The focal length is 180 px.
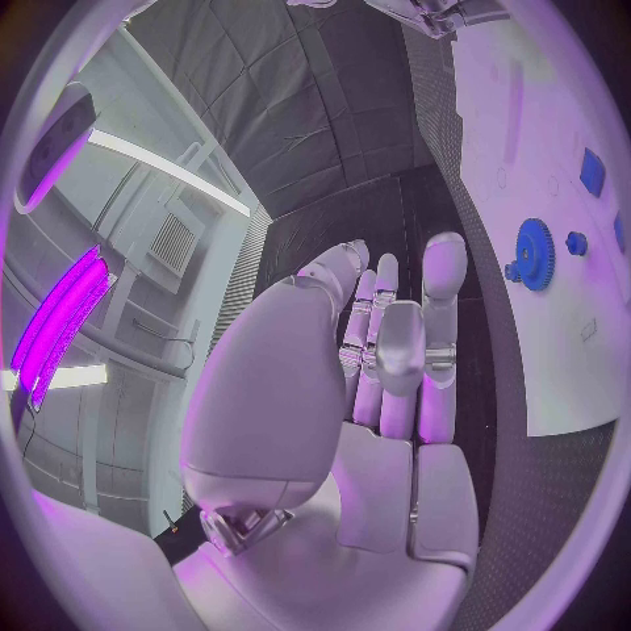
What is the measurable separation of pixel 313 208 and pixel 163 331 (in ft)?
6.776

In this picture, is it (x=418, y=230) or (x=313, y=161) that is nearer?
(x=418, y=230)

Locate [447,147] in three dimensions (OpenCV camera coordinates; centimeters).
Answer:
(28.1, -29.5, 25.7)

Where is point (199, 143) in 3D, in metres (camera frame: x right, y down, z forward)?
(-1.704, -1.990, 1.746)

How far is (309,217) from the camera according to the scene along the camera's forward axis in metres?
1.144

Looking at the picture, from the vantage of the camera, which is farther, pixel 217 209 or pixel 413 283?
pixel 217 209

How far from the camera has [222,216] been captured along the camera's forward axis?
2091 millimetres

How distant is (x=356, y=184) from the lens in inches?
42.52

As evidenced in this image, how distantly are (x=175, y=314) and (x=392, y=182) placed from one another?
2464mm

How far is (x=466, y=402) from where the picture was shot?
20.84 inches

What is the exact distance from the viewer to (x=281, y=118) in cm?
85.6

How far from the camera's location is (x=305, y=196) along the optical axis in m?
1.226

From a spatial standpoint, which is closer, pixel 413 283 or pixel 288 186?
pixel 413 283

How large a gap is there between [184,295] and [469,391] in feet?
8.545

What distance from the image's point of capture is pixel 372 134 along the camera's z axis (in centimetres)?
83.6

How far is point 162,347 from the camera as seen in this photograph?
166.9cm

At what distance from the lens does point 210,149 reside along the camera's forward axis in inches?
70.55

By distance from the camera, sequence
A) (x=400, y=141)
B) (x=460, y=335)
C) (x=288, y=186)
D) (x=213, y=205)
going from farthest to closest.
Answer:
1. (x=213, y=205)
2. (x=288, y=186)
3. (x=400, y=141)
4. (x=460, y=335)

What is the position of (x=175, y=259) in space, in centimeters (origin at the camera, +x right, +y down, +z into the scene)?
(-161.1, -52.3, 159.3)

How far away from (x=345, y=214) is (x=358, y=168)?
305 mm

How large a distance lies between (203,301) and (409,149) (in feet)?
6.859

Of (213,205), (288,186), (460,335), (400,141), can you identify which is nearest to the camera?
(460,335)

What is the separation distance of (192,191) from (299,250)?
1.834 metres
